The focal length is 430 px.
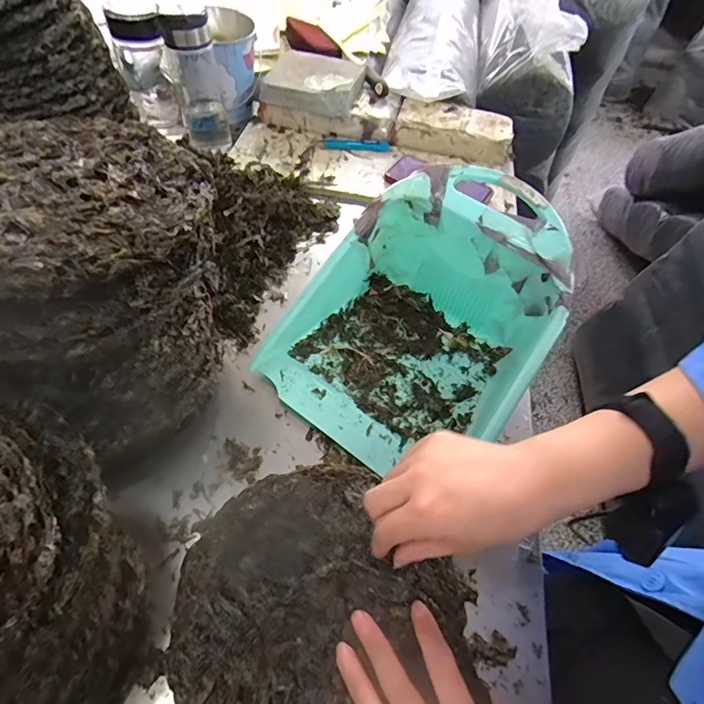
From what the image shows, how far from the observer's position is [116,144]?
1.072 ft

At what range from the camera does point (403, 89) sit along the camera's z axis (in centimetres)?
79.4

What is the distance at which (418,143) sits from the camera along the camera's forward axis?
0.78m

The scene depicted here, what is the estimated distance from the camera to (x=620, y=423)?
29.0cm

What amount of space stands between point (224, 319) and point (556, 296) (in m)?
0.37

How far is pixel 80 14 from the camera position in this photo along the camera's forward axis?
54.0cm

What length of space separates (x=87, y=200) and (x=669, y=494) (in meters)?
0.43

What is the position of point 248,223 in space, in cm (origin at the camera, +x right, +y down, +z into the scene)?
(-14.0, -17.4, 58.5)

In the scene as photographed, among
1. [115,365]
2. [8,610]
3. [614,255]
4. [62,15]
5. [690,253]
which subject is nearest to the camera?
[8,610]

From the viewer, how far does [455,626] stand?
1.019ft

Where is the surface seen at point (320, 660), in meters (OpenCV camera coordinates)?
(-0.021, 0.207, 0.289)

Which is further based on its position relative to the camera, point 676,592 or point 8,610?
point 676,592

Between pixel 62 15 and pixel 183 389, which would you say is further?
pixel 62 15

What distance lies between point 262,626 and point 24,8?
67.0 centimetres

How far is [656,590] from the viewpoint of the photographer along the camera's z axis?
39.1cm

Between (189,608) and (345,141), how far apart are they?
73.4 cm

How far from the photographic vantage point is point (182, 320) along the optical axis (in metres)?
0.38

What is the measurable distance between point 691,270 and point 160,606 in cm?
139.6

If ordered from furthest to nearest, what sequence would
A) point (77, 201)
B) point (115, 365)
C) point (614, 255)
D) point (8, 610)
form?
point (614, 255), point (115, 365), point (77, 201), point (8, 610)

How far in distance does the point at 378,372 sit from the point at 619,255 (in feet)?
6.49

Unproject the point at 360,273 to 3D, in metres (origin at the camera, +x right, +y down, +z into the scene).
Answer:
(0.010, -0.098, 0.540)

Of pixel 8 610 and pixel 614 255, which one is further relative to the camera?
pixel 614 255

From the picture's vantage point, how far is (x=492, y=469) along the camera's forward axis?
28.0cm
